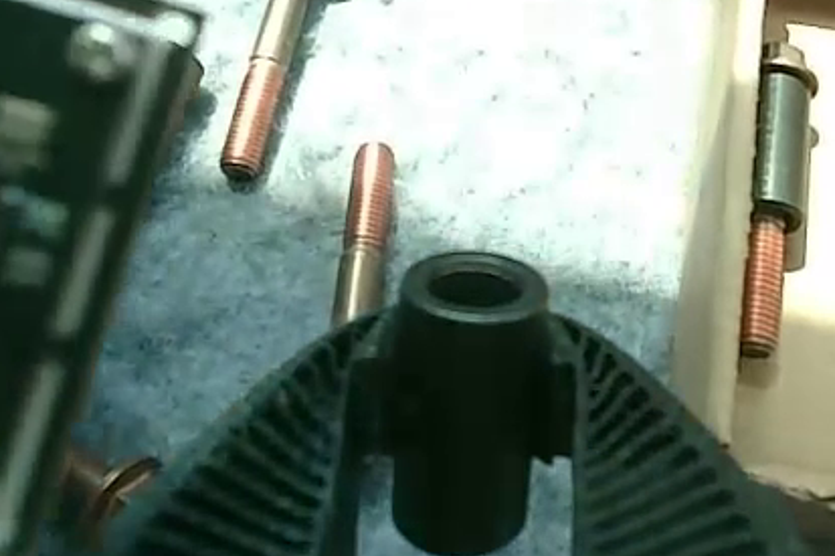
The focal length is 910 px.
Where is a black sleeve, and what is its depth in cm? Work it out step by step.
Pixel: (468, 427)
Opposite edges: (471, 253), (478, 554)
Apparent size = √((478 − 471)² + (554 − 253)²) = 301 px
Physical size ≈ 3.9 cm
Distance = focal length × physical size / apparent size = 910 × 3.9 / 301 = 11.8 cm
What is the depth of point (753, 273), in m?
0.193
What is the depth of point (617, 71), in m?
0.232
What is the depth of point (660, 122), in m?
0.224
